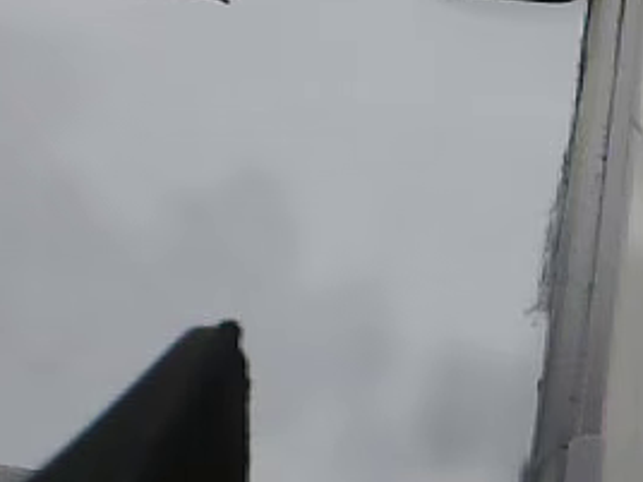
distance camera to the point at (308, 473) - 30.8 centimeters.
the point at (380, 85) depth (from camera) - 37.4 centimeters.
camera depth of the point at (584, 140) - 35.6 centimeters.
